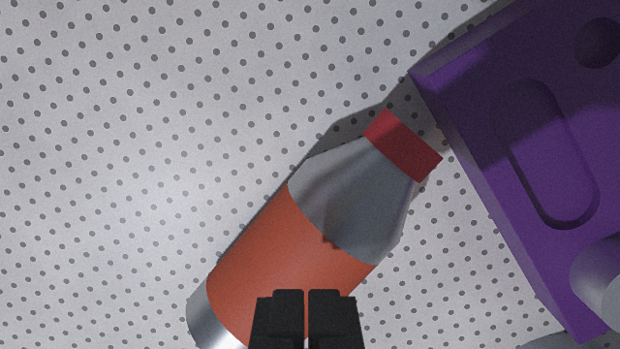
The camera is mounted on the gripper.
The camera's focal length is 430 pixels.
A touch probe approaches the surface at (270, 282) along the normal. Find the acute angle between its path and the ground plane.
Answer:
69°.
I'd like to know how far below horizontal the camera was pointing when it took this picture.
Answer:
73°.
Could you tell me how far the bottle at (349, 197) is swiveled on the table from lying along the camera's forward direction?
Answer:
39°.
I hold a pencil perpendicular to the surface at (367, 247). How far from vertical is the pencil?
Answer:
22°.
